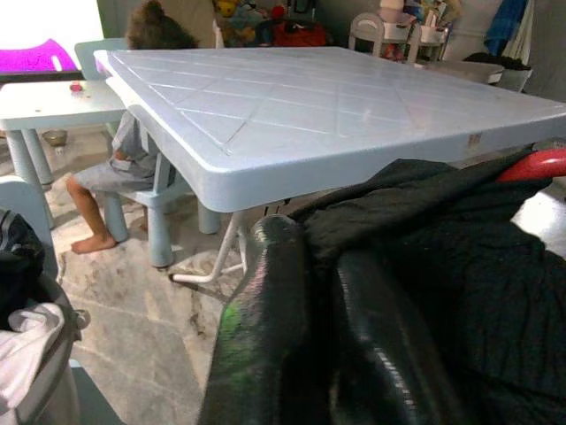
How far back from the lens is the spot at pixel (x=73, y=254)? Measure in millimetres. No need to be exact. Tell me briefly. Close to 1242 mm.
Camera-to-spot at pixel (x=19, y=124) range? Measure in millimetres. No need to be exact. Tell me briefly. It's about 1168 mm away.
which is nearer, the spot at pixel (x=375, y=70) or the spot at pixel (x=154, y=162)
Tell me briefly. The spot at pixel (x=375, y=70) sits closer.
